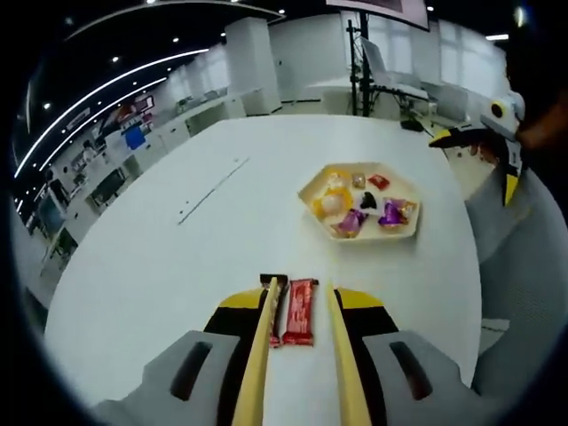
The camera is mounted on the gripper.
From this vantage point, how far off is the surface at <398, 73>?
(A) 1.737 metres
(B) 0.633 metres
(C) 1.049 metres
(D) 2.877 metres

(D)

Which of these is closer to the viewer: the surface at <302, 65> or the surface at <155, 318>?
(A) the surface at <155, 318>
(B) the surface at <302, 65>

(A)

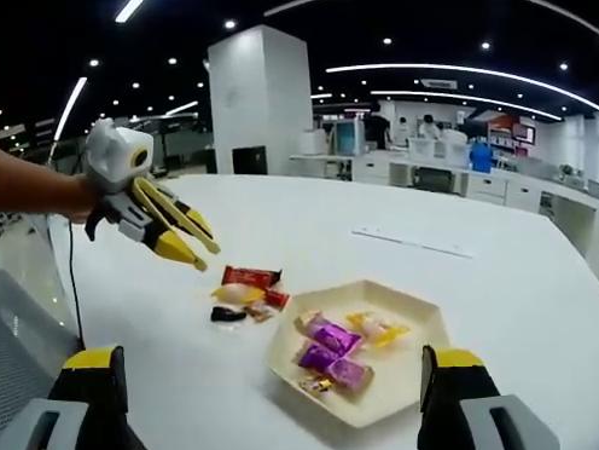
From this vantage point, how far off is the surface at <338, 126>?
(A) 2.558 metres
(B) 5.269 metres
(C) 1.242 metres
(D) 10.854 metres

(A)

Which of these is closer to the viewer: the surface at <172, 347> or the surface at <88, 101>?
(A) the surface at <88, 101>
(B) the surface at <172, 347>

(B)

